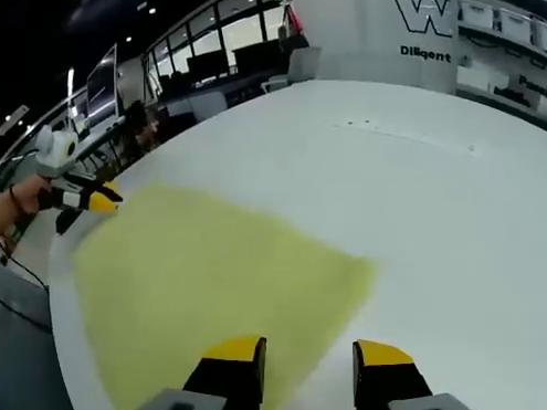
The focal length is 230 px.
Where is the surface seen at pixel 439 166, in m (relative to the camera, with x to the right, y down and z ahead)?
(0.213, -0.058, 0.248)

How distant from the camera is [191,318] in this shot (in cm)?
15.5

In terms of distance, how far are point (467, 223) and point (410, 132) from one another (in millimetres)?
238

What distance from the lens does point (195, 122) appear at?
7.763 ft

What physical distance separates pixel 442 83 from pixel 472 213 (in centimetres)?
241.5

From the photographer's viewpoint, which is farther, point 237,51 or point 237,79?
point 237,51

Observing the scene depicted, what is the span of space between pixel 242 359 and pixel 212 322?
3.06 inches

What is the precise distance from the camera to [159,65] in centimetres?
476.6

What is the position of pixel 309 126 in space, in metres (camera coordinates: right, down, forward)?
(0.066, -0.152, 0.427)

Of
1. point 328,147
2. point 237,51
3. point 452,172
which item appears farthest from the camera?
point 237,51

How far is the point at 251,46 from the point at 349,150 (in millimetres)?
3559

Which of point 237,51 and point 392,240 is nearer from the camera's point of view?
point 392,240

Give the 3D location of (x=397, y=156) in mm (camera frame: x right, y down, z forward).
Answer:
(165, -71, 282)

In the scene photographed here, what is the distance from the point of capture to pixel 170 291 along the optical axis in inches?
7.12

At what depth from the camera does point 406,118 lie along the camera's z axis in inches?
15.92

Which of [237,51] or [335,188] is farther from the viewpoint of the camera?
[237,51]

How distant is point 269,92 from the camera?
85.91 inches

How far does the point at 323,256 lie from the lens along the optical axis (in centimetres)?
17.7

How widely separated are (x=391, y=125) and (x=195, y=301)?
418 mm

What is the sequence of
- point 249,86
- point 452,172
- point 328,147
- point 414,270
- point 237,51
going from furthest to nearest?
point 237,51 > point 249,86 > point 328,147 > point 452,172 > point 414,270

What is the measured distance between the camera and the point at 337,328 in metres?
0.127

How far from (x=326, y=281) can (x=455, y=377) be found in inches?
4.52

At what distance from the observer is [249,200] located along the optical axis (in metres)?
0.263
